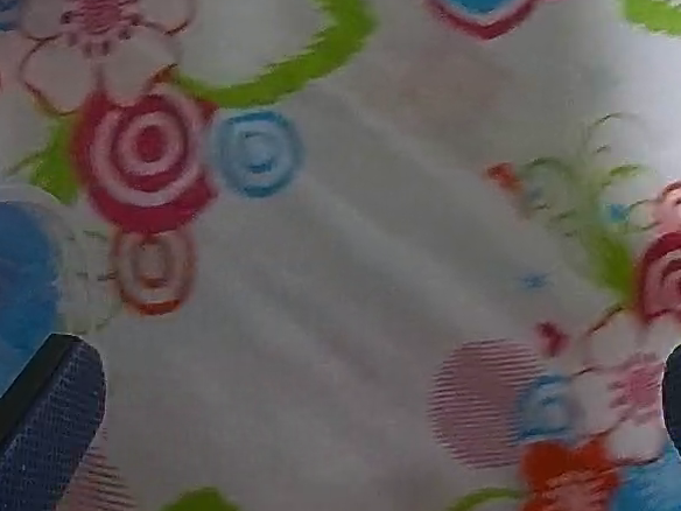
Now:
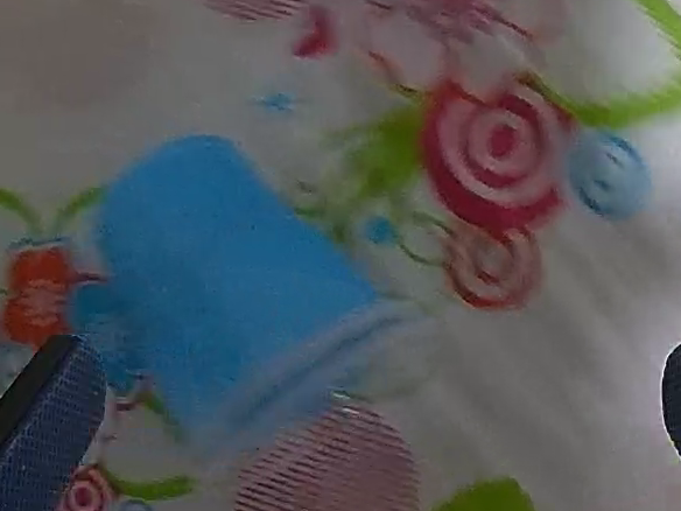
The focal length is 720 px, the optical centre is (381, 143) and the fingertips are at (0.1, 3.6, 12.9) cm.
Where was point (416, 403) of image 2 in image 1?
[108, 419]
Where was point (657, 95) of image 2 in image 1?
[303, 58]
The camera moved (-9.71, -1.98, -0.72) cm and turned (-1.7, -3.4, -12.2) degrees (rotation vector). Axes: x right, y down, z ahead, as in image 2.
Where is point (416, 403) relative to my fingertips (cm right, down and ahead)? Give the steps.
In image 1: (108, 419)
Lens distortion: too large to triangulate
Depth ~ 21.1 cm
Right of the camera ~ 1.1 cm
Down from the camera ~ 8.0 cm
Offset = (right, down, depth) - fingertips = (1.1, 8.0, 21.1) - (0.1, 3.6, 12.9) = (1.0, 4.4, 8.2) cm
If I closed now, would that point be between the fingertips? no
